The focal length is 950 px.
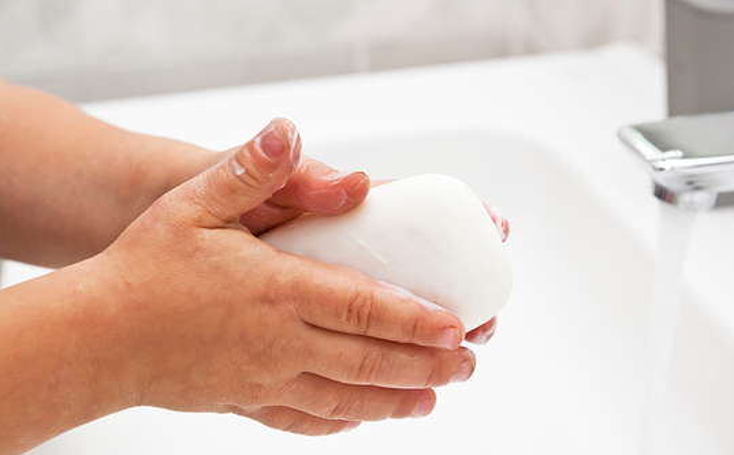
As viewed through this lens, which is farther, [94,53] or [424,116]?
[94,53]

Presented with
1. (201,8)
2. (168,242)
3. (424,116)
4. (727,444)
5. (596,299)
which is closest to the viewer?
(168,242)

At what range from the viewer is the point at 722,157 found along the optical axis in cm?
38

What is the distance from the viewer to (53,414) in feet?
1.03

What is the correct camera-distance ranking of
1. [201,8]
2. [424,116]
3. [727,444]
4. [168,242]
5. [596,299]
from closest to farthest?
[168,242]
[727,444]
[596,299]
[424,116]
[201,8]

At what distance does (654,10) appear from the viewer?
2.62ft

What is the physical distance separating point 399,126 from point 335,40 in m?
0.37

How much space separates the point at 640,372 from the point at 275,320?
31 centimetres

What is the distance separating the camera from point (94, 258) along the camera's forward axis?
32 cm

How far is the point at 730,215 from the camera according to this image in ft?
1.91

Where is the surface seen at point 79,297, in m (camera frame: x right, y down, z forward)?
(-0.09, 0.02, 0.31)

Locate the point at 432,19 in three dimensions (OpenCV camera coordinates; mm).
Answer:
(74, -232, 1061)

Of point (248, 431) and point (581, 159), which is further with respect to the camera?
point (581, 159)

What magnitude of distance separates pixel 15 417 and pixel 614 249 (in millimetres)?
399

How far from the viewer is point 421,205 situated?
352mm

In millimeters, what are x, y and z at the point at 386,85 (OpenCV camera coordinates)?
(16, -119, 793)

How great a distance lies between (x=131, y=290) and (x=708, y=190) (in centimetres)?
23

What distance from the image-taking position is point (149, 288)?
0.31 meters

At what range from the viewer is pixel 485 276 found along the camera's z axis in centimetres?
35

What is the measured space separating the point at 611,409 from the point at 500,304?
234 millimetres

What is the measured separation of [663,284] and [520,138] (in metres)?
0.30

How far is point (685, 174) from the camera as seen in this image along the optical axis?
0.38 m

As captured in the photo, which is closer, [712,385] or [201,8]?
[712,385]
